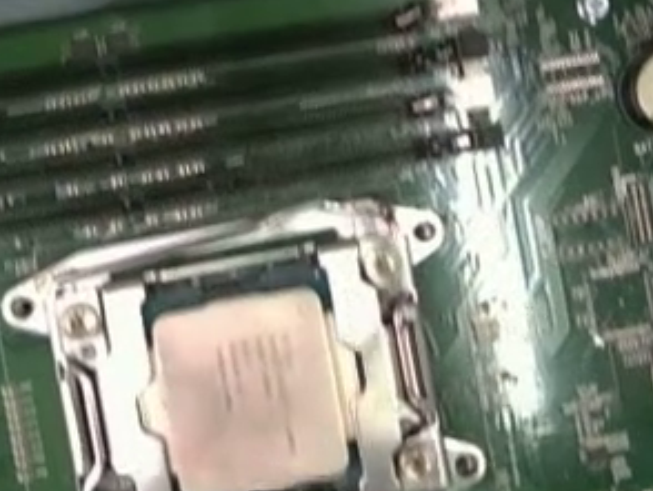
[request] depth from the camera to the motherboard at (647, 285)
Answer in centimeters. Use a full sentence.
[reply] The z-distance from the camera to the motherboard at (647, 285) is 22.3 centimeters.
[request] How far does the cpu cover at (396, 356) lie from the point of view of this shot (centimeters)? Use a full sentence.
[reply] The cpu cover at (396, 356) is at a depth of 20.5 centimeters.
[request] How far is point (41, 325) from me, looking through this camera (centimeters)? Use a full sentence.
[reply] Point (41, 325) is at a depth of 19.5 centimeters.
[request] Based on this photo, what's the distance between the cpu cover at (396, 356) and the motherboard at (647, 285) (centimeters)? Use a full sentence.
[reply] The cpu cover at (396, 356) and the motherboard at (647, 285) sit about 6.6 centimeters from each other.
